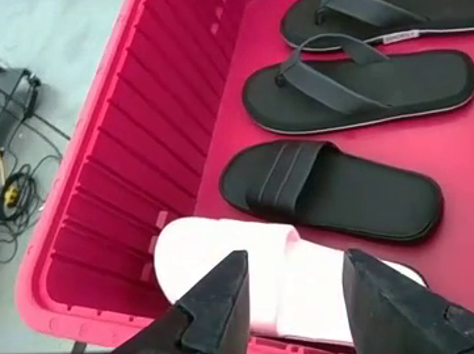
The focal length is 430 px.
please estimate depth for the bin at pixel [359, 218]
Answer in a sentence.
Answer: The scene depth at the bin at pixel [359, 218] is 17.8 inches.
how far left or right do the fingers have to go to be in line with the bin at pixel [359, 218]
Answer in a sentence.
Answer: Compared with the fingertips, the bin at pixel [359, 218] sits off to the side by 3.8 inches right.
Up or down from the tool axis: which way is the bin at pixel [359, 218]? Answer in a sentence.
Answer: In gripper coordinates, pointing straight at the bin at pixel [359, 218] requires the gripper to move down.
